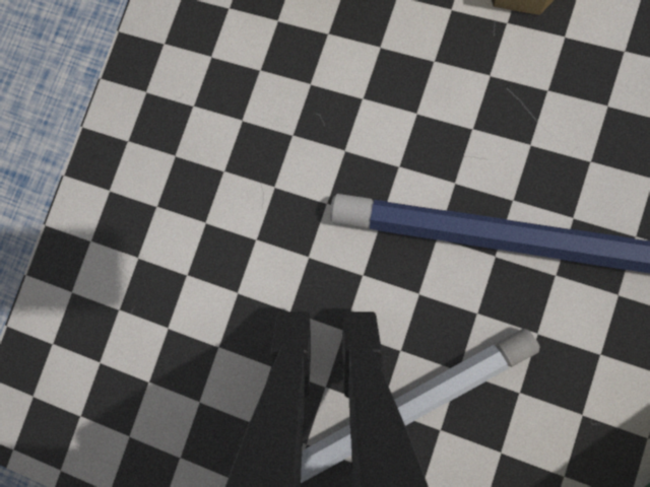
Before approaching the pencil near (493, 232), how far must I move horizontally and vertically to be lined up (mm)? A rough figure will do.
49 to the right; 29 up
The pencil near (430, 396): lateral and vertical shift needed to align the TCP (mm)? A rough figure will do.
30 to the right; 13 down
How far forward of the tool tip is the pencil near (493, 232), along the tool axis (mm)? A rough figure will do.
10
